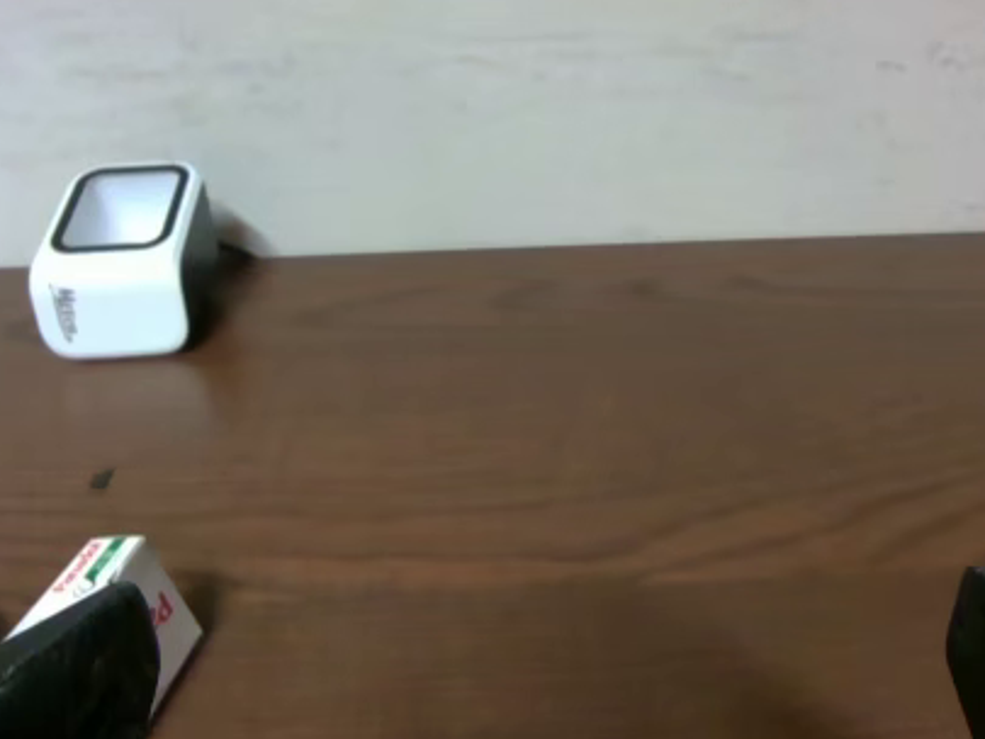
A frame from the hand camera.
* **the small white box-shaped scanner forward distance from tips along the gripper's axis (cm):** 37.0
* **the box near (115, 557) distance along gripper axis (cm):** 14.0
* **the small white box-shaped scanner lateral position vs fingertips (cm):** left: 24.5
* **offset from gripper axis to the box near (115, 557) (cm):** left: 14.3 and down: 10.0
